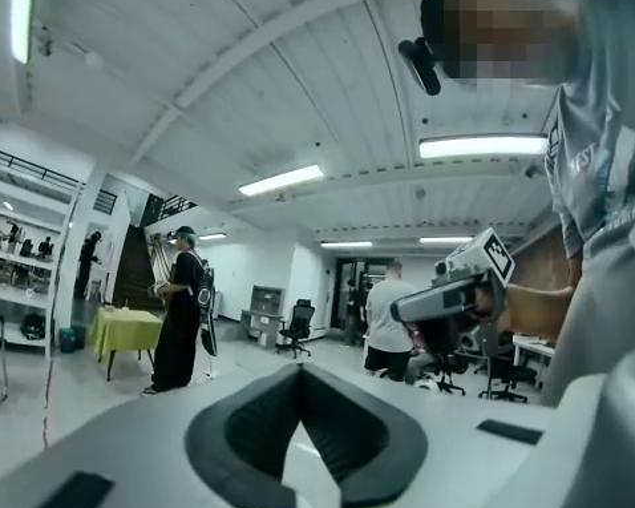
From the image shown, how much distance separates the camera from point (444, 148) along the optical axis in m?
1.479

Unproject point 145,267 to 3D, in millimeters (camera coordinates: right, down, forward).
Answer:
(-4176, 303, 3818)

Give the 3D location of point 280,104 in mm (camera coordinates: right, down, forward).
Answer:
(-311, -1408, 1606)

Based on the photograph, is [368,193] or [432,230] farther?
[432,230]

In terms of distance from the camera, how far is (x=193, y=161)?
2.382 m

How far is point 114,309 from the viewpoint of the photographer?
4.862 ft

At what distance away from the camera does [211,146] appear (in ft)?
7.003

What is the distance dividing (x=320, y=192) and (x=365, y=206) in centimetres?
102.5

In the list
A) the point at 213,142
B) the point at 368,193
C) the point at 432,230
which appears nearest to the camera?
the point at 213,142

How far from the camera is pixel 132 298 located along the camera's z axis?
3277 mm

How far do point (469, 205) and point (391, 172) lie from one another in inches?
63.96

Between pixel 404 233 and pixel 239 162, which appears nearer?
pixel 239 162

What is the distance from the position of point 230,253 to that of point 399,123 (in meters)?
4.318

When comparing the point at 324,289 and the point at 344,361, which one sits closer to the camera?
the point at 344,361

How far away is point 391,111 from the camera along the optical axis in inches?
62.43

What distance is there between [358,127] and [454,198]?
1.982 metres

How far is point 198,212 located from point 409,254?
515.8cm

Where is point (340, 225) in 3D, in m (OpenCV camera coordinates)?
(0.508, -0.624, 4.319)

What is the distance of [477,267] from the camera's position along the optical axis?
0.217 meters

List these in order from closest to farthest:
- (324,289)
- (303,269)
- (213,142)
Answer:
(213,142) < (303,269) < (324,289)

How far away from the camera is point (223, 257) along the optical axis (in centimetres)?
465.1

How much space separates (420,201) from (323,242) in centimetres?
215.4

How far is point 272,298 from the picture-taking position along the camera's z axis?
3960mm
